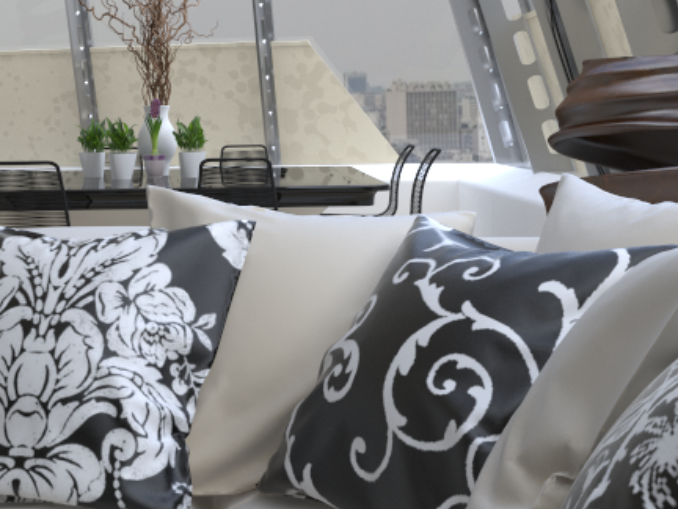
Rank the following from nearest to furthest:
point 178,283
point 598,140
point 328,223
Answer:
point 178,283 → point 328,223 → point 598,140

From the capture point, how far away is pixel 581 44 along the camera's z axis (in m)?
7.38

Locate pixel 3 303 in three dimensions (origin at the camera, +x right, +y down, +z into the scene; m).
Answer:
(-0.54, 0.08, 2.22)

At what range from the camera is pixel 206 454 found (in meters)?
2.29

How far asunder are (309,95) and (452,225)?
864cm

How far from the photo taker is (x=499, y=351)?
1966 millimetres

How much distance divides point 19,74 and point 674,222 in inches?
390

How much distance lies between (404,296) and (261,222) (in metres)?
0.42

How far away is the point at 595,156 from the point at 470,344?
7.12ft

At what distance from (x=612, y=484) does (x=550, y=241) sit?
1181 mm

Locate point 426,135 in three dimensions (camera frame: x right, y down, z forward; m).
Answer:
(0.68, -0.94, 11.13)

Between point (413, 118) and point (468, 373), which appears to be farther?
point (413, 118)

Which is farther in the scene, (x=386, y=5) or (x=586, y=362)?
(x=386, y=5)

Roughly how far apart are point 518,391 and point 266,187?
16.5 ft

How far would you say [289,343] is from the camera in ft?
7.59

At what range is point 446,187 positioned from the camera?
1063 centimetres

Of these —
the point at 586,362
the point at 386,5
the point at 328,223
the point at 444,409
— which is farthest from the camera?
the point at 386,5

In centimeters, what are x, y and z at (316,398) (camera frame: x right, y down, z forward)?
(-4, 22, 214)

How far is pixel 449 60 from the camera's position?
10872 mm

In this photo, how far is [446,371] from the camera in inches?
77.7

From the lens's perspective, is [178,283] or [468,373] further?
[178,283]

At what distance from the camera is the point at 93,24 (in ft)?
37.0

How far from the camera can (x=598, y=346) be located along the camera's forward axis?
1.61 meters
